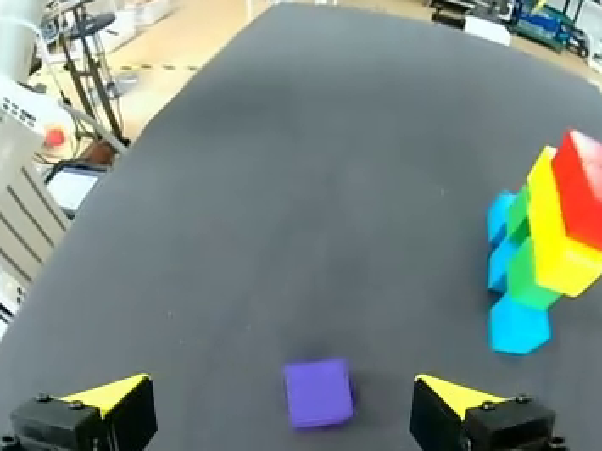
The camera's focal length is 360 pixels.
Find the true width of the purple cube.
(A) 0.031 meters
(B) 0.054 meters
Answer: (A)
